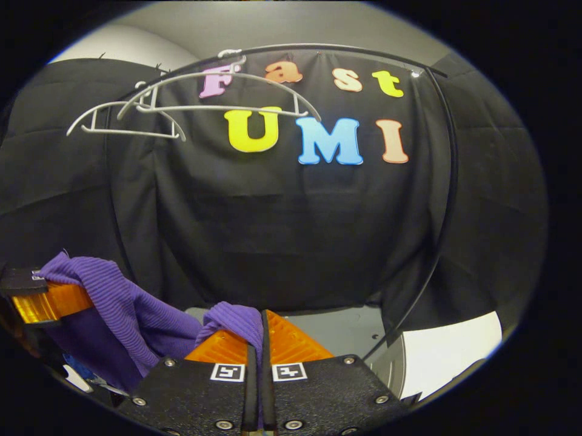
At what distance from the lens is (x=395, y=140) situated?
2.849 feet

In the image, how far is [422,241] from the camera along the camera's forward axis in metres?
0.914

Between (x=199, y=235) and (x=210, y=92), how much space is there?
3.330 feet

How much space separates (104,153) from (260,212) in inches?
37.39

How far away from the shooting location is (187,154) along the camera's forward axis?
3.079ft

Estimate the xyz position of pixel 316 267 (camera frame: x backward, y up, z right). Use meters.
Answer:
(-1.053, -0.311, 0.148)

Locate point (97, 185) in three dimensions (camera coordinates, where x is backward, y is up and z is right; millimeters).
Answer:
(-578, 196, -924)

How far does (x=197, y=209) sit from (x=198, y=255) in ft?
1.030

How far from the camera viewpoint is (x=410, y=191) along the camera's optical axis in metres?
0.911

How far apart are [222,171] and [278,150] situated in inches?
12.61

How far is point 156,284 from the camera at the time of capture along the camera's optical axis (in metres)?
0.896

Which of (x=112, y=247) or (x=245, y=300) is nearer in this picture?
(x=112, y=247)

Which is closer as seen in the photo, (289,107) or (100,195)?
(100,195)

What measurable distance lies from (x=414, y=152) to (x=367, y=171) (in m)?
0.328

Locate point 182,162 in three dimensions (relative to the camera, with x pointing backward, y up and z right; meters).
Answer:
(-0.942, 0.370, -0.608)

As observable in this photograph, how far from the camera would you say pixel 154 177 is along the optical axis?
3.062ft

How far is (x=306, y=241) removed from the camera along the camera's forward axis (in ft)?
3.361

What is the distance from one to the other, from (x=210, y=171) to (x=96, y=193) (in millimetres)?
644

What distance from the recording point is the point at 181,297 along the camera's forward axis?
1061mm

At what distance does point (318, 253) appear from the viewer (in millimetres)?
1037
